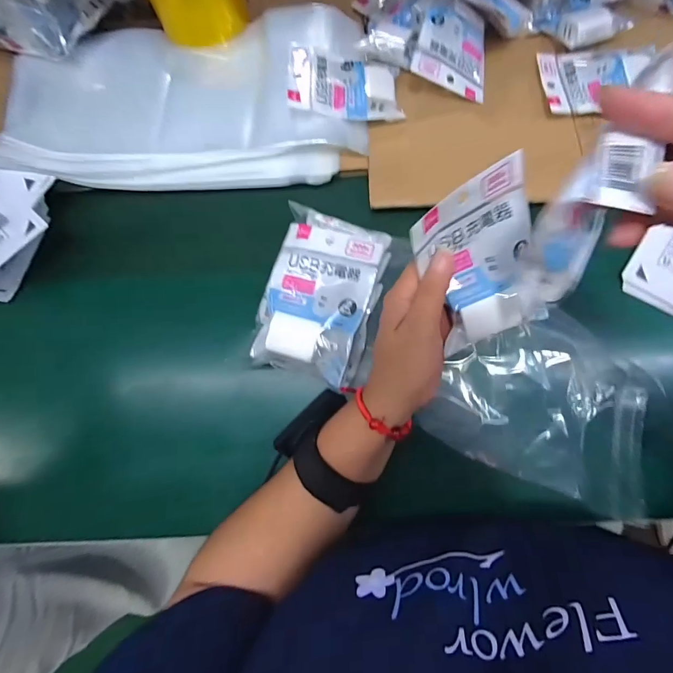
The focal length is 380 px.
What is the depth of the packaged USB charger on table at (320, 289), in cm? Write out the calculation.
Edges: (341, 220), (293, 368)
Real size ≈ 14.6 cm
Size in the image = √((341 − 293)² + (368 − 220)²) = 156 px
Distance = focal length × real size ÷ size in the image = 380 × 14.6 ÷ 156 = 35.6 cm
